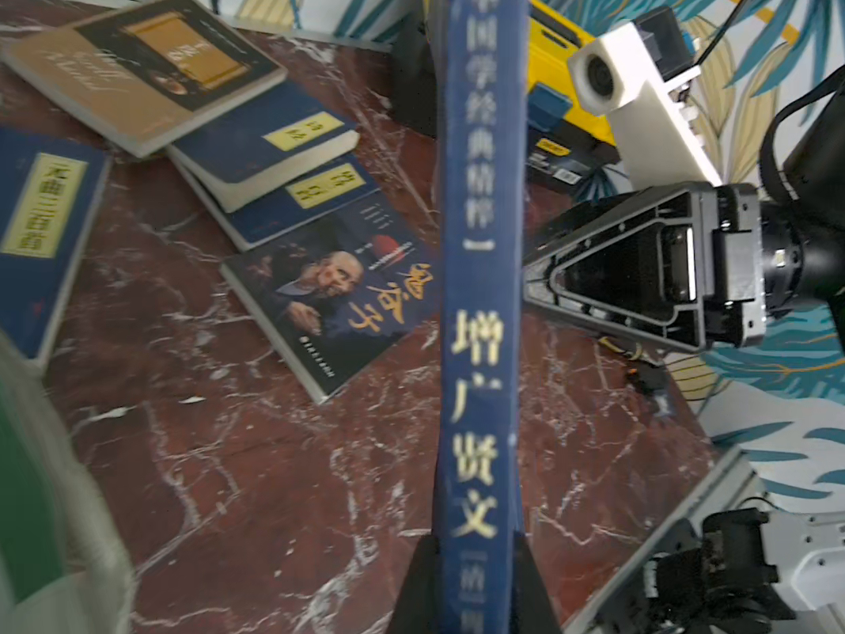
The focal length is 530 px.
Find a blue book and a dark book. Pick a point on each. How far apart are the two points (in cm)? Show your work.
Blue book: pixel (278, 136), depth ≈ 56.1 cm
Dark book: pixel (337, 287), depth ≈ 52.6 cm
Offset across the image ≈ 16.3 cm
Depth offset = 56.1 - 52.6 = 3.5 cm
Straight-line distance = √(offset across the image² + depth offset²) = √(16.3² + 3.5²) = 16.7 cm
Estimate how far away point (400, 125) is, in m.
0.74
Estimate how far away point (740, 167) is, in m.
0.77
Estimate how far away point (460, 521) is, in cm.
6.5
